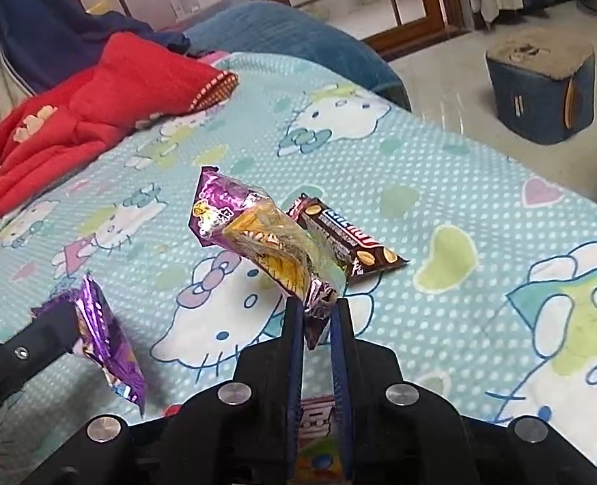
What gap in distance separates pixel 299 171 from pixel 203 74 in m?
0.219

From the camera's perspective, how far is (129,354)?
0.168m

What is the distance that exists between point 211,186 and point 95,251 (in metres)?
0.210

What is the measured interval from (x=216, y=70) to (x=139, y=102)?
10.3 cm

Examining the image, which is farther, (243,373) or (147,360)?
(147,360)

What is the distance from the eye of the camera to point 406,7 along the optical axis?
1774 millimetres

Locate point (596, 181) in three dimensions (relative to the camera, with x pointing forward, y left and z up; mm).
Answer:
(870, -763, 142)

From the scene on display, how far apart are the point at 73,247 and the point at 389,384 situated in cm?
34.2

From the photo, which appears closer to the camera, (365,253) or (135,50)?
(365,253)

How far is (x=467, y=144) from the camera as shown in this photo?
0.268 metres

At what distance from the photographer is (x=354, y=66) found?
2.583 feet

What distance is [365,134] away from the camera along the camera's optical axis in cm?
29.9

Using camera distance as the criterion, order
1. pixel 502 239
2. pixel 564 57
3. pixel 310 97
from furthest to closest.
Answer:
pixel 564 57 → pixel 310 97 → pixel 502 239

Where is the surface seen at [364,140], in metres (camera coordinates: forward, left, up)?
(0.296, -0.048, 0.074)

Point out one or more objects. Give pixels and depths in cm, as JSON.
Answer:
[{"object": "yellow snack", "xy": [278, 249], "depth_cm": 14.1}]

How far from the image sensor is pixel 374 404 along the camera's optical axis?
0.080 m

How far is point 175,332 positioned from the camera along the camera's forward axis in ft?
0.756

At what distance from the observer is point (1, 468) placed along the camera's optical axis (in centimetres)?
18.8
